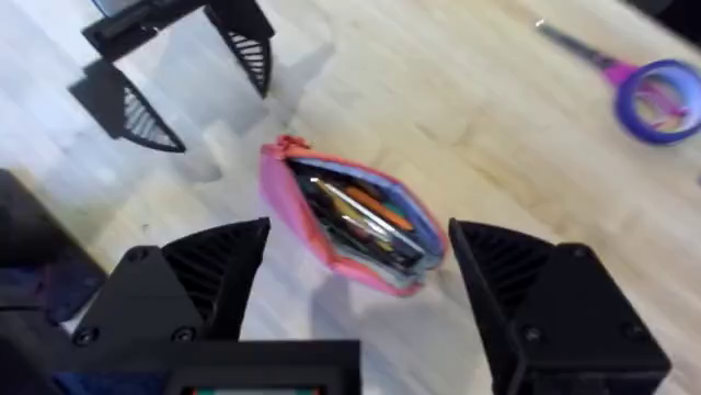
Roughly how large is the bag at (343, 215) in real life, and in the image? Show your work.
Physical span ~ 21.1 cm
Opposite edges: (260, 180), (442, 257)
Apparent span = sqrt((442 - 260)**2 + (257 - 180)**2) = 198 px
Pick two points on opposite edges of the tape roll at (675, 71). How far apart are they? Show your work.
Physical span ~ 9.7 cm
Opposite edges: (658, 61), (658, 144)
Apparent span = 144 - 61 = 83 px
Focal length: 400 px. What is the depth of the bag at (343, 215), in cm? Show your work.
Depth = focal length * physical span / apparent span = 400 * 21.1 / 198 = 42.6 cm
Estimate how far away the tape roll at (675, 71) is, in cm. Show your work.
Depth = focal length * physical span / apparent span = 400 * 9.7 / 83 = 46.7 cm
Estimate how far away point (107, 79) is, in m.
0.330
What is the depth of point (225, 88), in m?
0.508
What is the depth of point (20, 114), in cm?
50.6
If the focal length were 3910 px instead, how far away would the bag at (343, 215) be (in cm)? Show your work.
Depth = focal length * physical span / apparent span = 3910 * 21.1 / 198 = 416.7 cm
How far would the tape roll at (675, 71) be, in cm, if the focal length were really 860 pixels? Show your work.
Depth = focal length * physical span / apparent span = 860 * 9.7 / 83 = 100.5 cm
